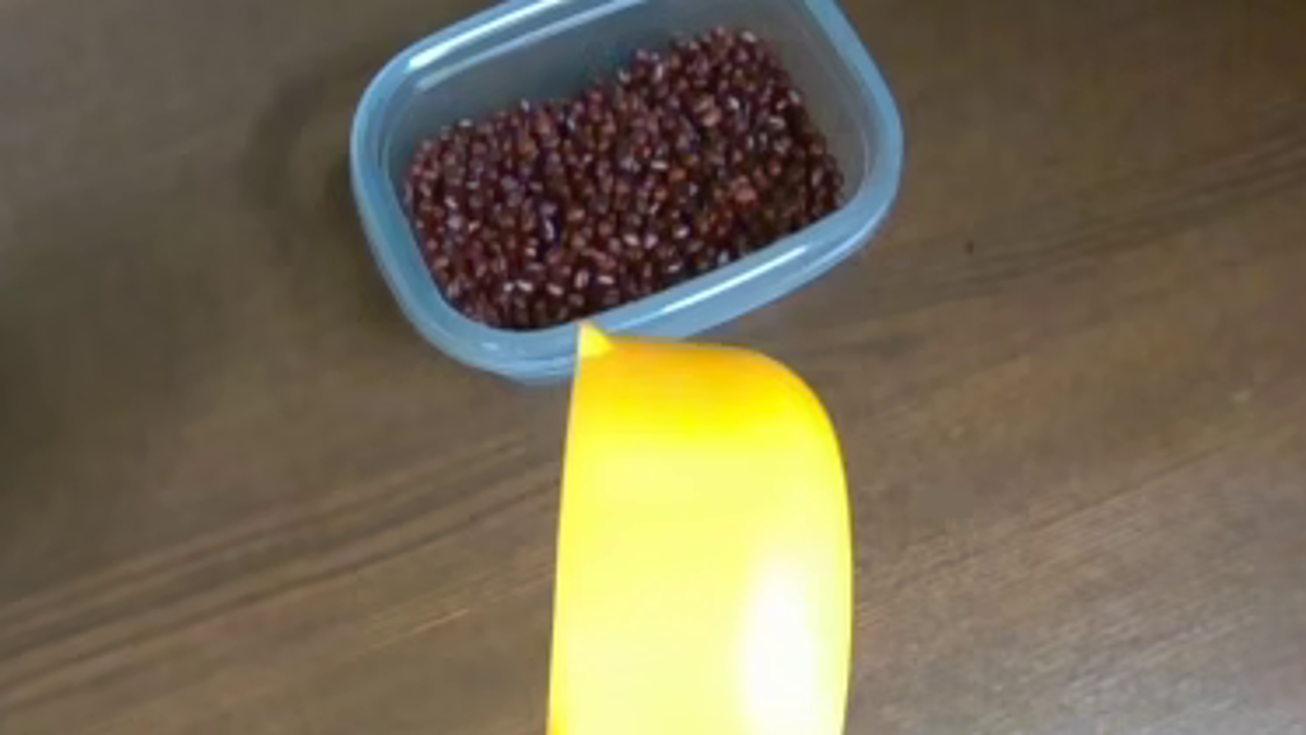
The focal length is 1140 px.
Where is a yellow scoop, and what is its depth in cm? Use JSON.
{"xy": [702, 635], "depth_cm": 9.6}
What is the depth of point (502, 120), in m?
0.38
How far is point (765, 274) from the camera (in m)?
0.33
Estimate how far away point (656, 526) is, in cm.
9.8
